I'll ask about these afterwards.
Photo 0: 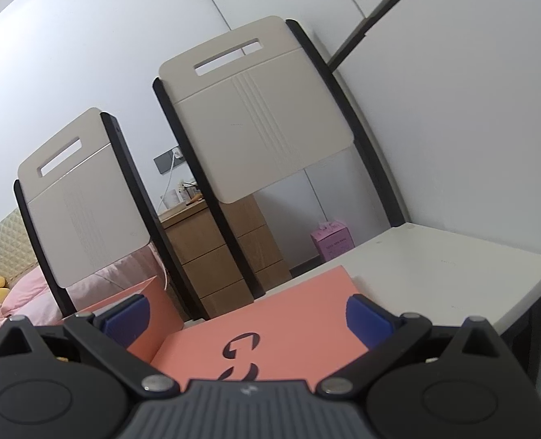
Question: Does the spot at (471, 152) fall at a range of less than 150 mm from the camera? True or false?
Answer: false

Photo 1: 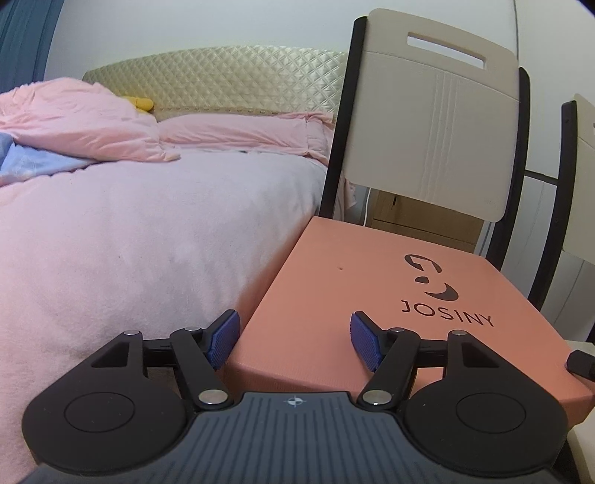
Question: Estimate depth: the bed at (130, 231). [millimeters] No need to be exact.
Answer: roughly 161 mm

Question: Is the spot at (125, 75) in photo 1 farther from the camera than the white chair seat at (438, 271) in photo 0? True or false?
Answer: true

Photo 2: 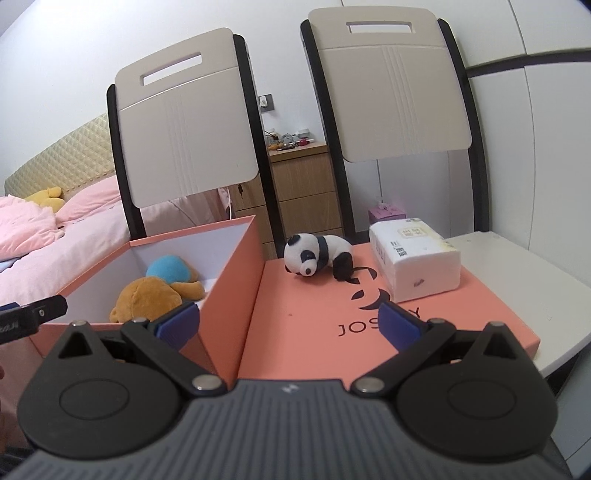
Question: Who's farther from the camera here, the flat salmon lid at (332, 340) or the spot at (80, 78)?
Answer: the spot at (80, 78)

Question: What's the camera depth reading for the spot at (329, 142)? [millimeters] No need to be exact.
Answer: roughly 475 mm

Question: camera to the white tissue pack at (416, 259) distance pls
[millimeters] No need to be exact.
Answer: roughly 284 mm

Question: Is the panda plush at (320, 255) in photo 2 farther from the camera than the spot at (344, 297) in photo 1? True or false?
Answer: true

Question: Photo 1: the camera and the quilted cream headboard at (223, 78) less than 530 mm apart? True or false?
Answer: false

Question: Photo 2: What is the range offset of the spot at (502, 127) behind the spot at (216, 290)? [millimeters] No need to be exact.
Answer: roughly 129 mm

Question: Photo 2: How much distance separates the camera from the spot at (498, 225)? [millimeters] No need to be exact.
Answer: roughly 475 mm

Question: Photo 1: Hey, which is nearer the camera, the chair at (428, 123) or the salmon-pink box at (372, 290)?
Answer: the salmon-pink box

